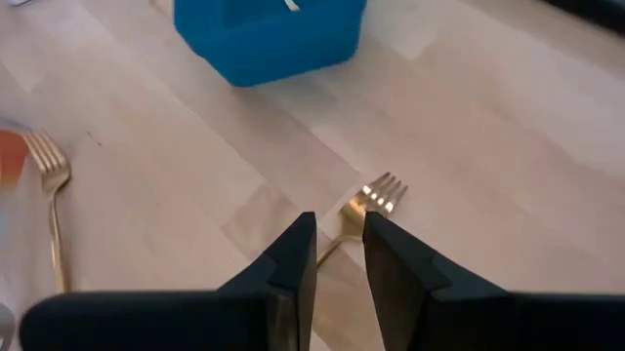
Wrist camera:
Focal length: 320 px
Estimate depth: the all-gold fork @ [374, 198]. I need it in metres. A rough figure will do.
0.21
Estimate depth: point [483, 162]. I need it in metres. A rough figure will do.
0.20
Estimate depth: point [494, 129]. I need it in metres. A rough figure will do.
0.21
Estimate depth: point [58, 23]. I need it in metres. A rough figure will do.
0.32
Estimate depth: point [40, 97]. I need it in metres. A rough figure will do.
0.29
